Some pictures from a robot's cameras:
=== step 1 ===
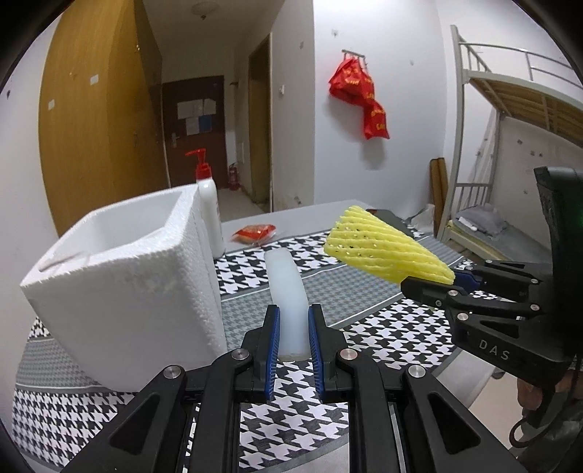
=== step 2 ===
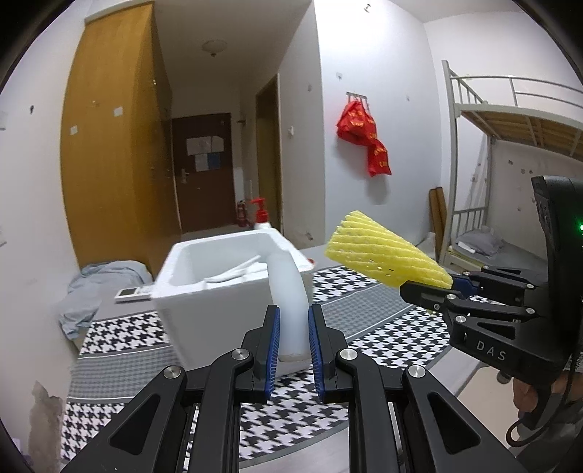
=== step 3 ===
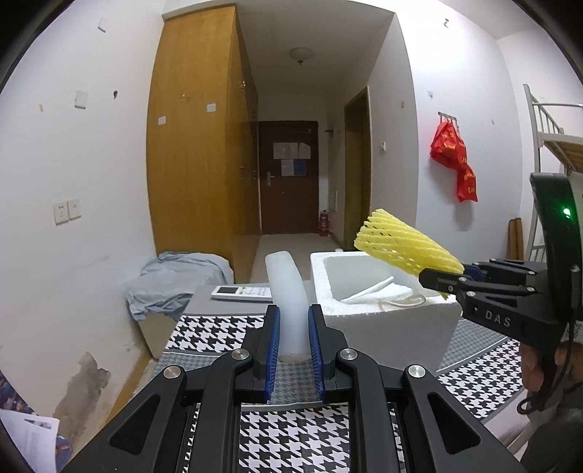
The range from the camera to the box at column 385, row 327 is 20.1 cm.
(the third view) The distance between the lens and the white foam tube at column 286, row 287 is 12.7 cm.
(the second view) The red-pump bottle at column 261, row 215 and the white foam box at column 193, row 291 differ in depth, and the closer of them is the white foam box.
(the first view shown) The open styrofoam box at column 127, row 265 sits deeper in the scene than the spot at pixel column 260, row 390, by 5.4 cm.
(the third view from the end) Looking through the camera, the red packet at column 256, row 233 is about 44.9 cm away.
